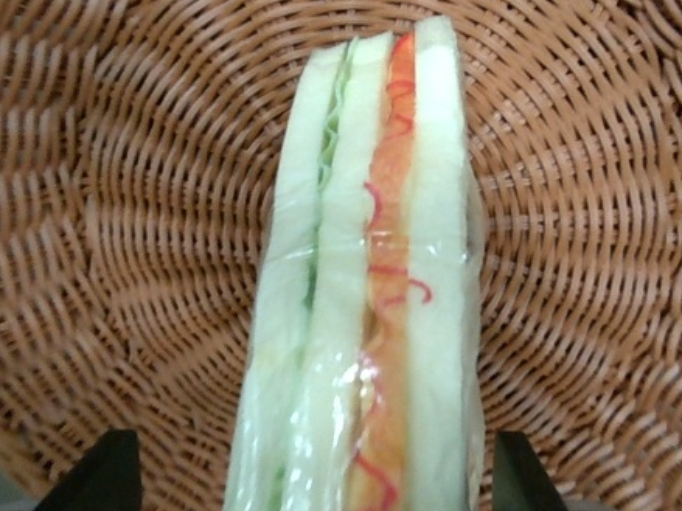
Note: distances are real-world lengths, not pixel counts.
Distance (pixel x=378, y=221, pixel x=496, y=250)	8.2 cm
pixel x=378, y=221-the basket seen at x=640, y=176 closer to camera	pixel x=378, y=221
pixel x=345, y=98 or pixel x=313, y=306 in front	pixel x=313, y=306
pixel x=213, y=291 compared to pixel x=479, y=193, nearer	pixel x=479, y=193
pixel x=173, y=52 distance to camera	20.7 cm
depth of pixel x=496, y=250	20.8 cm
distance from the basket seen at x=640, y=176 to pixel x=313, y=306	12.5 cm
